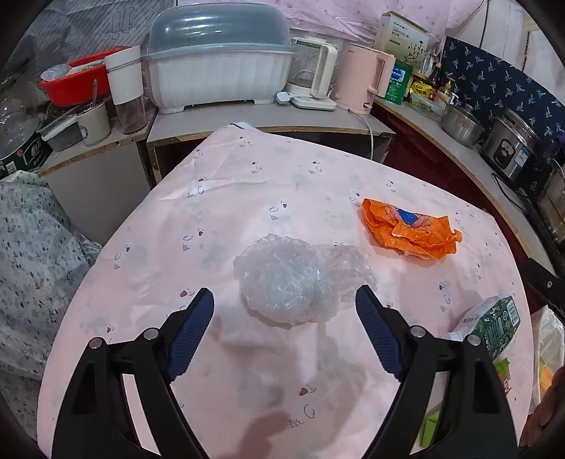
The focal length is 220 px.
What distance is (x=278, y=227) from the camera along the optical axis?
23.6 cm

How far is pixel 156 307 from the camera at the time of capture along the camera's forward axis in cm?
16.0

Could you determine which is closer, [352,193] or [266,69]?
[352,193]

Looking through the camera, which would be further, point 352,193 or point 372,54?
point 372,54

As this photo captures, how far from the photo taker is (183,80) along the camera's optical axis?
0.390 meters

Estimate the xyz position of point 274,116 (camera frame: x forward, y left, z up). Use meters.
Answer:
(0.491, 0.023, 0.281)

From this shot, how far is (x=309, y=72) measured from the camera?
51.7 centimetres

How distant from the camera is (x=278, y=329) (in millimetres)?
165

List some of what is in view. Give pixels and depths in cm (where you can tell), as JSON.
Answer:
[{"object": "clear plastic wad", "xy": [283, 279]}, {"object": "green carton", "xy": [494, 325]}, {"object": "counter", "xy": [406, 184], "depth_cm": 33.3}, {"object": "orange wrapper", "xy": [410, 230], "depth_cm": 21.9}]

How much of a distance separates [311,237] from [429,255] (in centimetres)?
14.8

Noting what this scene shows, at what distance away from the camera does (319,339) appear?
0.162 meters

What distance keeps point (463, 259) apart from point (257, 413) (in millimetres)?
324

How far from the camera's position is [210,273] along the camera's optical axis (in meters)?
0.191

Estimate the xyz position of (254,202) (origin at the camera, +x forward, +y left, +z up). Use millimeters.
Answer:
(256, 34, 32)

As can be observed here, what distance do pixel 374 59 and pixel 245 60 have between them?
1.281ft

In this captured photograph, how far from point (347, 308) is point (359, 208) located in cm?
14.2

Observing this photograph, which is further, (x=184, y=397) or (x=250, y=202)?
(x=250, y=202)

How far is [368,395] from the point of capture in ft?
0.425
